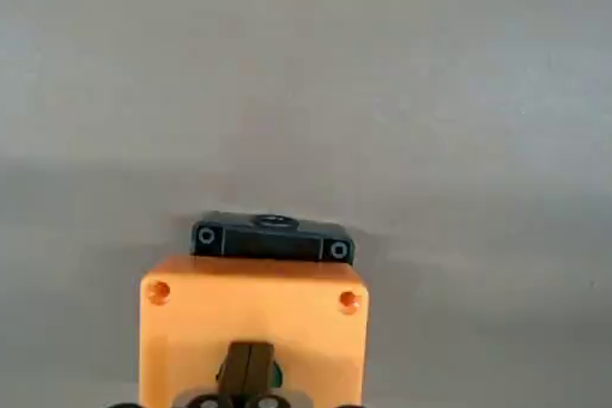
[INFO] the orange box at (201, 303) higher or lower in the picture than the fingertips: higher
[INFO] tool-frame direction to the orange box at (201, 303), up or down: up
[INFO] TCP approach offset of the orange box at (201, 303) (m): 0.006
